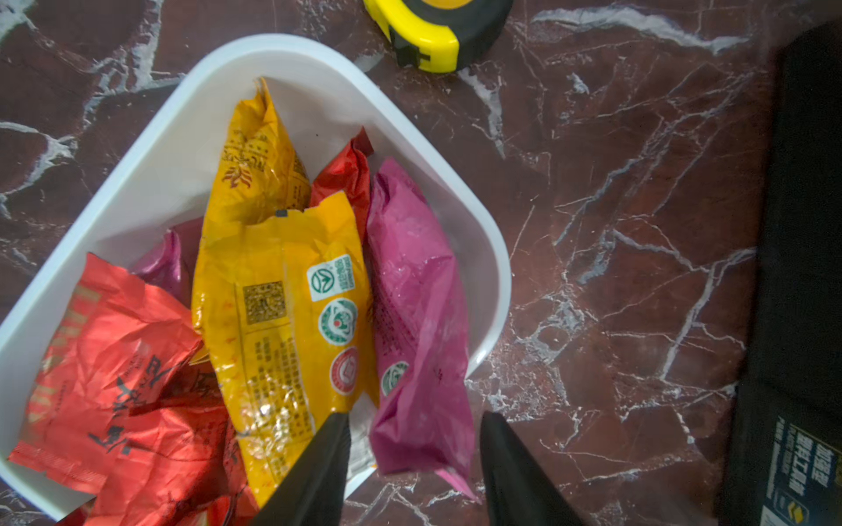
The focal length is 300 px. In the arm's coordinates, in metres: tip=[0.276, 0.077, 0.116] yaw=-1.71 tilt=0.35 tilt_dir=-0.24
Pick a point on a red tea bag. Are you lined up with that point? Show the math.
Red tea bag: pixel (124, 338)
Spot straight below the gripper: (415, 427)
Error right in the picture ≈ -0.130 m
Error up in the picture ≈ 0.012 m
Picture right, in the arm's axes = (cos(yaw), sin(yaw)) = (cos(-1.71), sin(-1.71)) = (-0.139, -0.990)
Picture up, in the arm's axes = (-sin(yaw), cos(yaw)) = (0.990, -0.139)
Move = error right · picture right + error up · picture up = -0.130 · (-0.139, -0.990) + 0.012 · (0.990, -0.139) = (0.030, 0.127) m
Goal = tip + move = (0.276, 0.077) + (0.030, 0.127) = (0.306, 0.204) m
Length of the move = √(0.030² + 0.127²) = 0.130 m
Lined up (within 0.02 m)? 0.130 ≥ 0.02, so no
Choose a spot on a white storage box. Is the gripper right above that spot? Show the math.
White storage box: pixel (153, 194)
Spot straight below the gripper: (415, 427)
Error right in the picture ≈ -0.120 m
Error up in the picture ≈ 0.072 m
Picture right, in the arm's axes = (cos(yaw), sin(yaw)) = (cos(-1.71), sin(-1.71)) = (-0.139, -0.990)
Picture up, in the arm's axes = (-sin(yaw), cos(yaw)) = (0.990, -0.139)
Move = error right · picture right + error up · picture up = -0.120 · (-0.139, -0.990) + 0.072 · (0.990, -0.139) = (0.088, 0.109) m
Goal = tip + move = (0.276, 0.077) + (0.088, 0.109) = (0.364, 0.186) m
Length of the move = √(0.088² + 0.109²) = 0.140 m
Lined up (within 0.02 m)? 0.140 ≥ 0.02, so no
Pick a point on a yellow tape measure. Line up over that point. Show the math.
Yellow tape measure: pixel (440, 33)
Spot straight below the gripper: (415, 427)
Error right in the picture ≈ 0.013 m
Error up in the picture ≈ 0.144 m
Picture right, in the arm's axes = (cos(yaw), sin(yaw)) = (cos(-1.71), sin(-1.71)) = (-0.139, -0.990)
Picture up, in the arm's axes = (-sin(yaw), cos(yaw)) = (0.990, -0.139)
Move = error right · picture right + error up · picture up = 0.013 · (-0.139, -0.990) + 0.144 · (0.990, -0.139) = (0.141, -0.033) m
Goal = tip + move = (0.276, 0.077) + (0.141, -0.033) = (0.417, 0.044) m
Length of the move = √(0.141² + (-0.033)²) = 0.145 m
Lined up before moving (within 0.02 m)? 0.145 ≥ 0.02, so no
